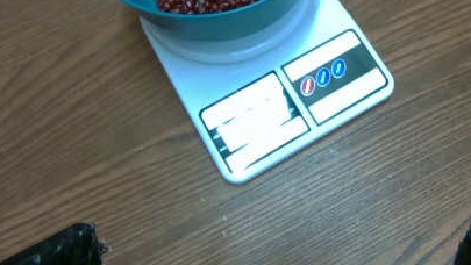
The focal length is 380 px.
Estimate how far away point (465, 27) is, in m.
0.329
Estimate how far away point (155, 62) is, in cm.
32.6
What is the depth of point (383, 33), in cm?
33.0
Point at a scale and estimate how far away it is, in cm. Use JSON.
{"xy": [273, 86], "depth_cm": 29.3}
